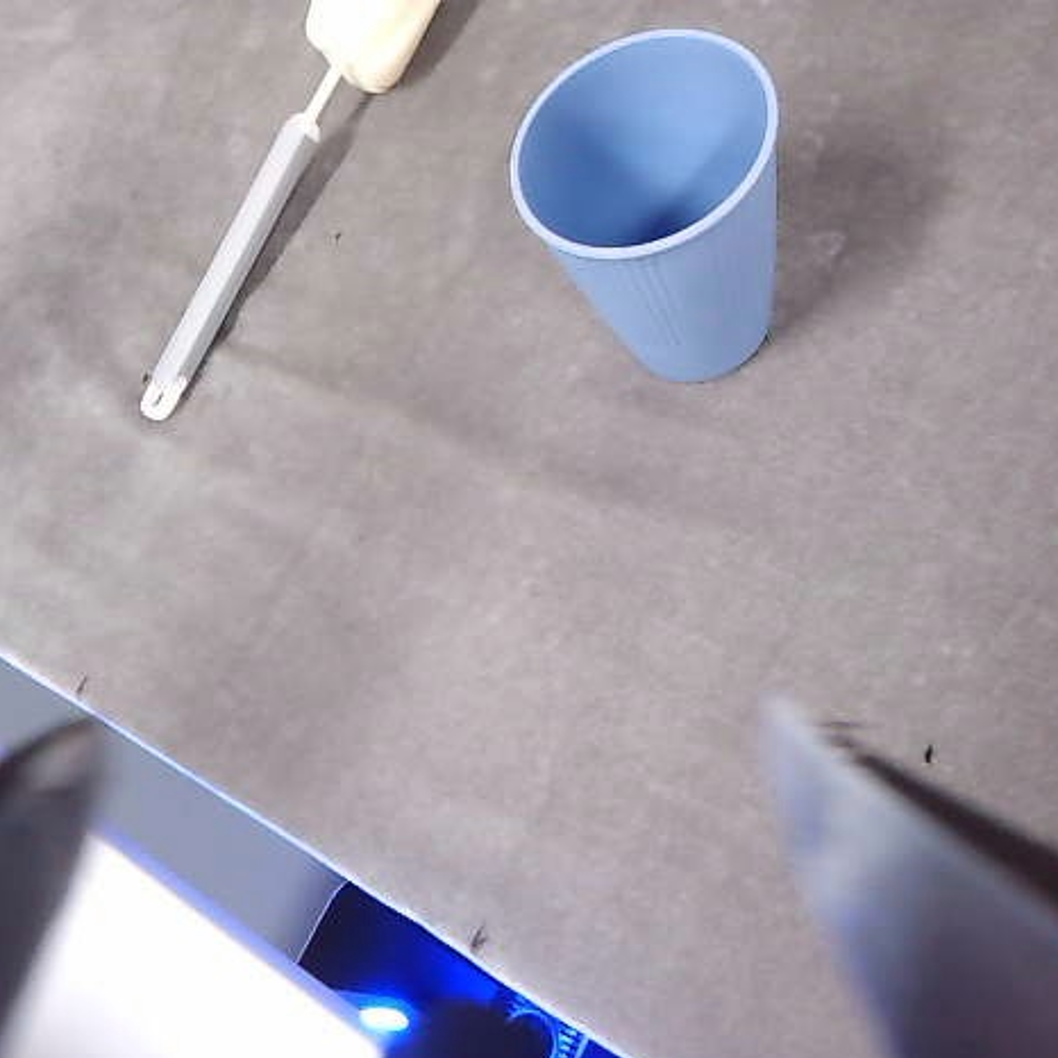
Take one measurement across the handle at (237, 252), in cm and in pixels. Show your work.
Real size ≈ 17.1 cm
Edge pixels: (148, 417), (310, 118)
Size in pixels = √((310 - 148)² + (417 - 118)²) = 340 px
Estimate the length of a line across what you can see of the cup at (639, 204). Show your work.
Real size ≈ 8.0 cm
Edge pixels: (515, 202), (774, 207)
Size in pixels = √((774 - 515)² + (207 - 202)²) = 259 px
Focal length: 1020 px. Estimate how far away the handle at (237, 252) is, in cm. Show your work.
Depth = focal length · real size / size in pixels = 1020 · 17.1 / 340 = 51.3 cm
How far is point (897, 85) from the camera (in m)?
0.41
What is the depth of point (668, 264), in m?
0.31
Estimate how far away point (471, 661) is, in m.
0.40
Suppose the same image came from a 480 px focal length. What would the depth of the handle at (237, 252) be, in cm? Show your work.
Depth = focal length · real size / size in pixels = 480 · 17.1 / 340 = 24.1 cm
